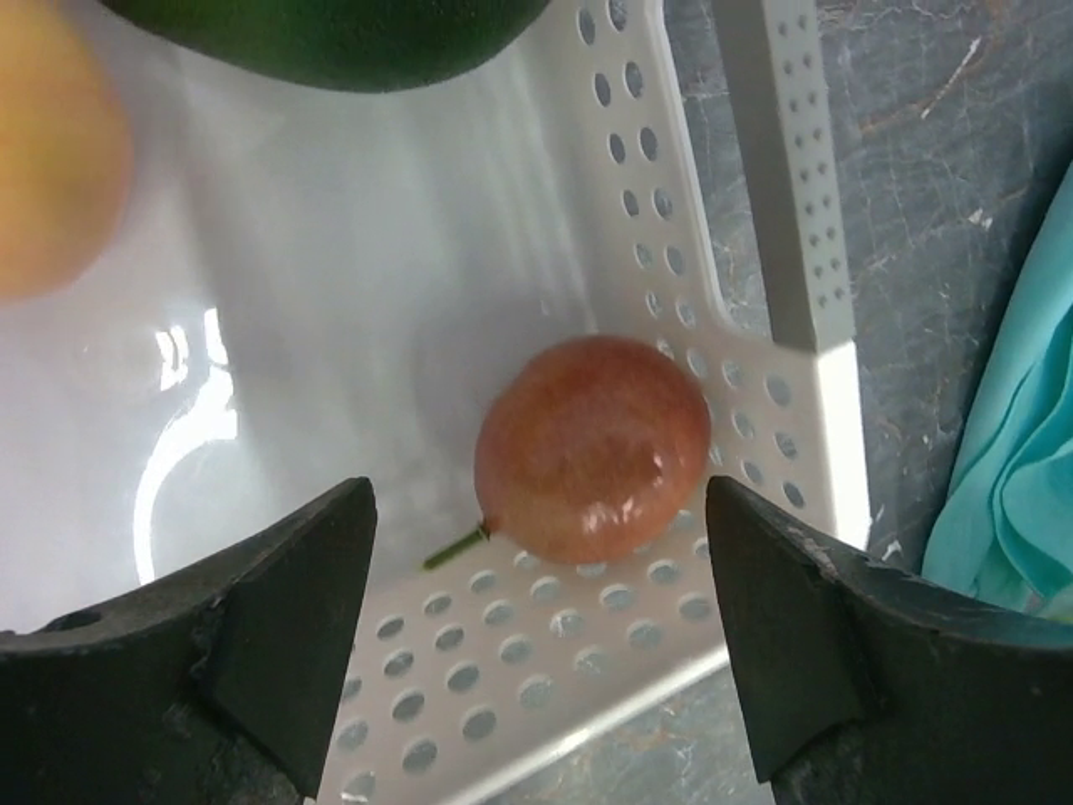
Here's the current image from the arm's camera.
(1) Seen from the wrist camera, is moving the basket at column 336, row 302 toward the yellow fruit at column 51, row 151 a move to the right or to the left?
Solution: Left.
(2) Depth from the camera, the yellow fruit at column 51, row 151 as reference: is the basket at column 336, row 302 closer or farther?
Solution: Farther.
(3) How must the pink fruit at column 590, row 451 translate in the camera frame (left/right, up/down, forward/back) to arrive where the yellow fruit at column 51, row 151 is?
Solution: Left: 9.1 centimetres, up: 5.3 centimetres, back: 5.2 centimetres.
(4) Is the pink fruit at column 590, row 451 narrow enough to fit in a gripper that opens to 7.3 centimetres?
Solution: Yes.
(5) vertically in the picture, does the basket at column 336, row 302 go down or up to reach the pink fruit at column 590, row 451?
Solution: Down.
